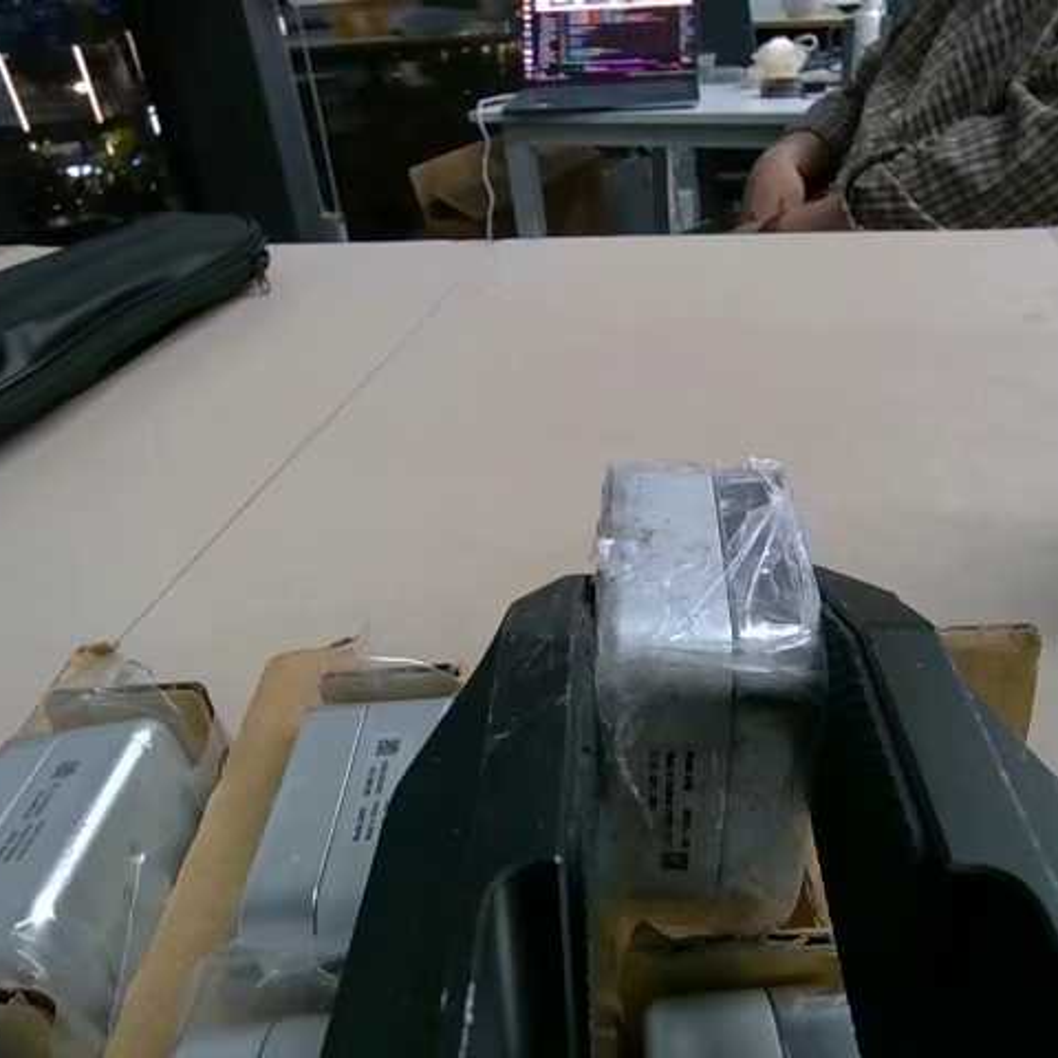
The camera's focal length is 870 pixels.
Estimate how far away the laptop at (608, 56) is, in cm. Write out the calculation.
True size ≈ 28.1 cm
Endpoints: (523, 56), (695, 56)
Size in the image = 695 − 523 = 172 px
Distance from the camera = focal length × true size / size in the image = 870 × 28.1 / 172 = 142.1 cm
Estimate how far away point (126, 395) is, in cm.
37.0
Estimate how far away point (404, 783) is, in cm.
6.7
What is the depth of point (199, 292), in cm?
42.4
